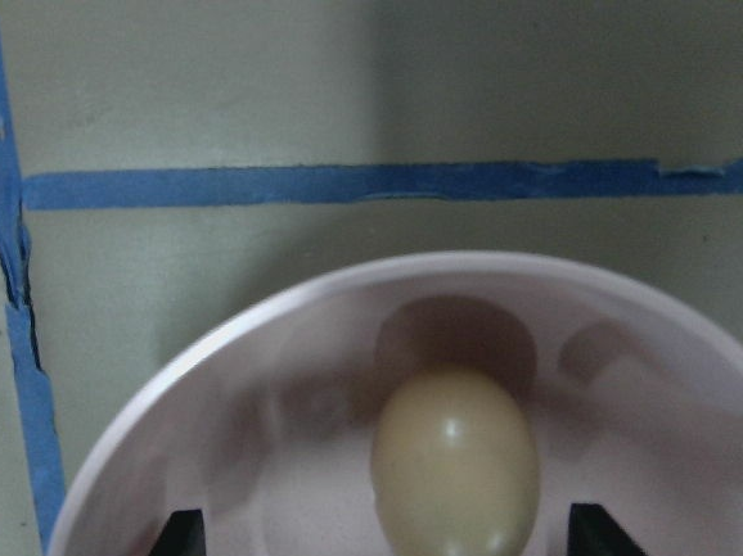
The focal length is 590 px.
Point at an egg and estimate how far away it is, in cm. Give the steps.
Position in the image: (455, 469)
Edges: (372, 478), (537, 478)
Apparent size = 537 − 372 = 165 px
True size ≈ 4.0 cm
Depth = focal length × true size ÷ apparent size = 590 × 4.0 ÷ 165 = 14.3 cm
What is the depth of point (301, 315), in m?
0.152
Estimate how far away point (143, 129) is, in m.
0.154
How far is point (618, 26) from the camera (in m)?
0.152
